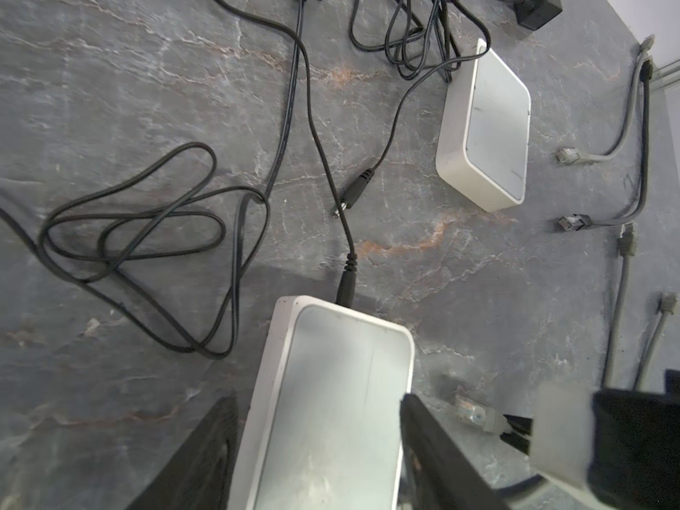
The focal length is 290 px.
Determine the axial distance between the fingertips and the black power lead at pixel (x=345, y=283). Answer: 5.7 cm
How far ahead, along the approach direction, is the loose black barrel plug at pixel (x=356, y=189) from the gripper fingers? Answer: 9.5 cm
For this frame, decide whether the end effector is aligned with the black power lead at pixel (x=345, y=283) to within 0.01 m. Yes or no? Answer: no
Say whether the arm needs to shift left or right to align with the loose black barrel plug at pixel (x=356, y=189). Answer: right
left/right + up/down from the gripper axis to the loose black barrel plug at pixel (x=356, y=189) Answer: right 2.7 cm, up 4.4 cm
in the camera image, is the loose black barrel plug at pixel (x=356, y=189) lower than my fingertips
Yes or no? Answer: no
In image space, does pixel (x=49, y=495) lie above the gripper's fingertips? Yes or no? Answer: no
